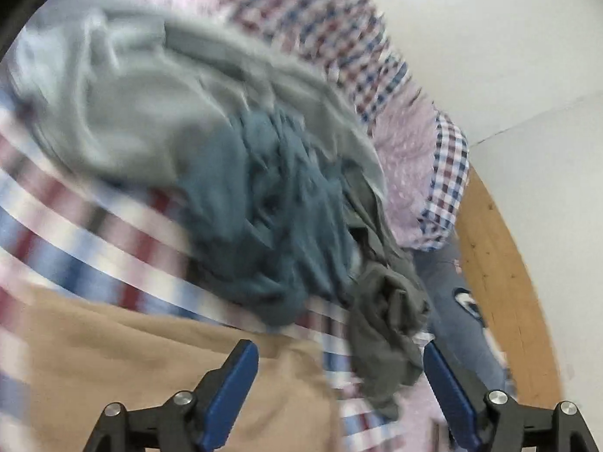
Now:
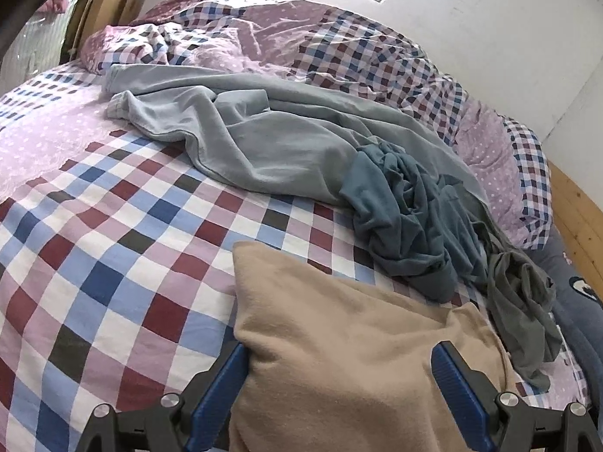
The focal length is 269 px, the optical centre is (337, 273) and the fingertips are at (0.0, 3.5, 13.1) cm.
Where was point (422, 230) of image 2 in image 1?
[270, 246]
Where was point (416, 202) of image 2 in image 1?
[276, 204]
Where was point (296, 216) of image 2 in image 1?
[121, 213]
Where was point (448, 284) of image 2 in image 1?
[290, 313]
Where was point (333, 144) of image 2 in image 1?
[197, 112]
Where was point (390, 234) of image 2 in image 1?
[225, 249]
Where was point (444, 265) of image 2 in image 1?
[287, 293]
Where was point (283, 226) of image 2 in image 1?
[98, 227]
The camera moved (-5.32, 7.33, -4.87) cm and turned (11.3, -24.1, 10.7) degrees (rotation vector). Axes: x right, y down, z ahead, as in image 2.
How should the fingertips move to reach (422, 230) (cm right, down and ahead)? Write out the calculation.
In image 1: (270, 246)
Lens distortion: small
With the camera's turn undone = (270, 246) rotated by (-11.3, 24.1, -10.7) degrees = (386, 302)
Shift in y = 302 - 230 = 72 px
Pixels from centre = 302 - 273 = 29 px
Depth = (focal length * move down - pixels from centre * move ahead) / shift = (269 * 7.33 - 29 * (-4.87)) / 72 = (1971.77 - (-141.23)) / 72 = 2113 / 72 = 29.3 cm
Right of the camera: about 9.6 cm
Down from the camera: about -4.9 cm
Offset = (right, down, depth) - fingertips = (9.6, -4.9, 29.3) - (0.0, 3.5, 13.1) = (9.6, -8.4, 16.2) cm
Between the fingers? no
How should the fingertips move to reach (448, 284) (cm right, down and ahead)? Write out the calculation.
In image 1: (290, 313)
Lens distortion: small
With the camera's turn undone = (290, 313) rotated by (-11.3, 24.1, -10.7) degrees = (420, 369)
Shift in y = 369 - 284 = 85 px
Pixels from centre = 369 - 273 = 96 px
Depth = (focal length * move down - pixels from centre * move ahead) / shift = (269 * 7.33 - 96 * (-4.87)) / 85 = (1971.77 - (-467.52)) / 85 = 2439.29 / 85 = 28.7 cm
Right of the camera: about 12.6 cm
Down from the camera: about 1.2 cm
Offset = (right, down, depth) - fingertips = (12.6, 1.2, 28.7) - (0.0, 3.5, 13.1) = (12.6, -2.3, 15.6) cm
Between the fingers? no
